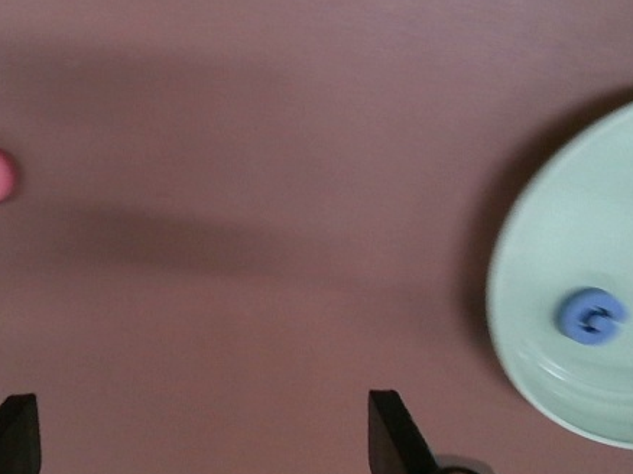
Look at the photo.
Query: Does the blue letter measure wider than 2 cm across? Return a boolean.
Result: True
Query: What's the camera depth reading for the blue letter? Answer in a sentence.
Result: In camera coordinates, the blue letter has a depth of 29.8 cm.
